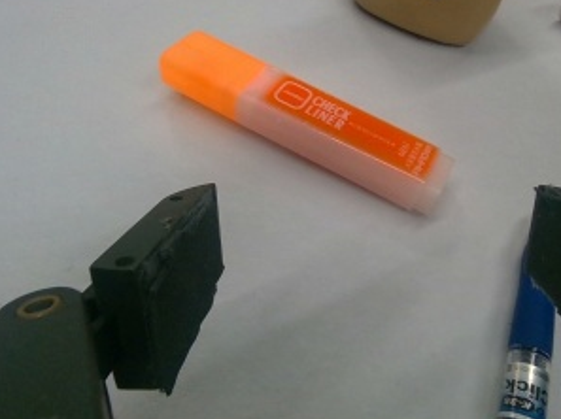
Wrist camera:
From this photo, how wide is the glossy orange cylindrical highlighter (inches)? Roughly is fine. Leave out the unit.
1
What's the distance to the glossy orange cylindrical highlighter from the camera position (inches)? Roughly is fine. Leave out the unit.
6
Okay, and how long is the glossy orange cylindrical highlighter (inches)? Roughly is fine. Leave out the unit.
4
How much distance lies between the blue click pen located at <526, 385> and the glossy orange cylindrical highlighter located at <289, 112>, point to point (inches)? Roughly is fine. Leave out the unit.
4
